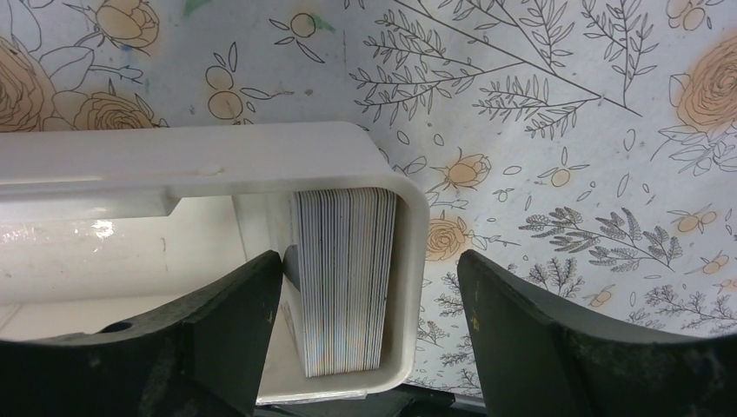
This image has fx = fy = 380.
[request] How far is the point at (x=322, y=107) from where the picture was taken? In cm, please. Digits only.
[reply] 14.8
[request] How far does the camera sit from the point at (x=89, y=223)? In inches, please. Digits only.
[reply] 6.2
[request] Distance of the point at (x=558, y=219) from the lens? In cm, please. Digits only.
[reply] 19.1
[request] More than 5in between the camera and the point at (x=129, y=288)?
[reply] Yes.
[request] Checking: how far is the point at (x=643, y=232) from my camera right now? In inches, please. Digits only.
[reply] 8.0
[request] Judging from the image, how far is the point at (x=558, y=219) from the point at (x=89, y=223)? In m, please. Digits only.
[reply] 0.217
